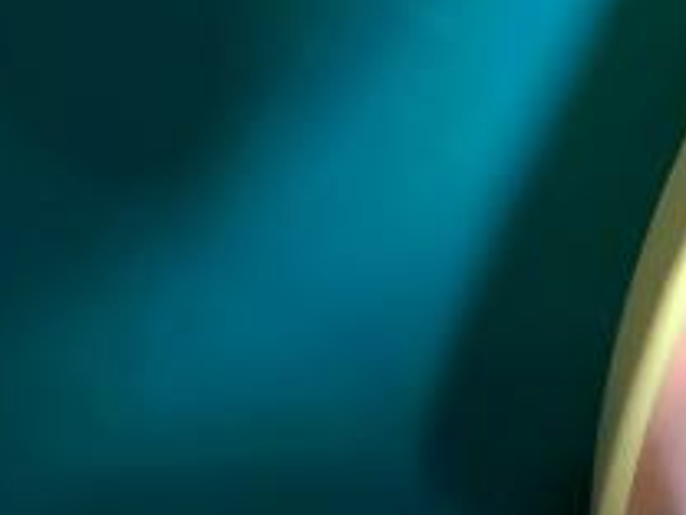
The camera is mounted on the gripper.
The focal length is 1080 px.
how far is pixel (456, 150) from pixel (212, 212) in real life
In mm, please.
18 mm

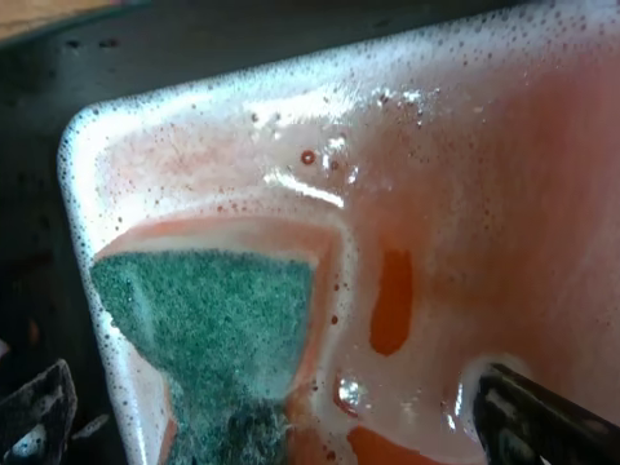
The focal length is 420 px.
how far is pixel (536, 345) from pixel (40, 150) in real life
[a] 261 mm [b] 125 mm
b

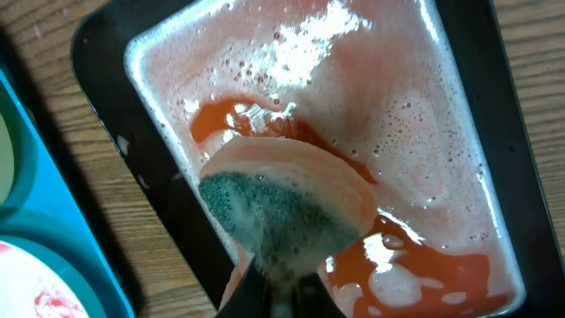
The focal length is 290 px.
how far is pixel (58, 98) from the black tray near (105, 105) in real life
[a] 44 mm [b] 75 mm [c] 129 mm
b

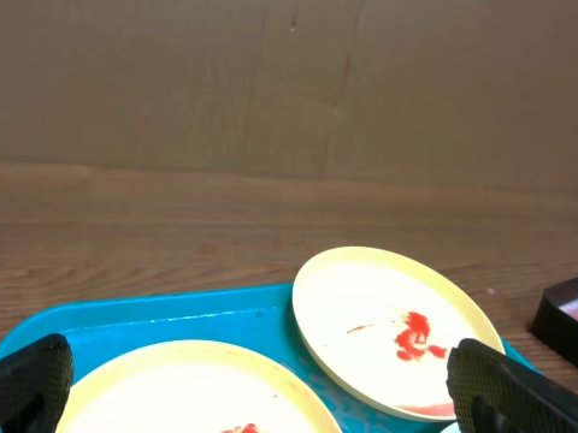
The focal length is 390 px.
how far is pixel (422, 46) from the table near (152, 229) in real life
[a] 506 mm [b] 953 mm
a

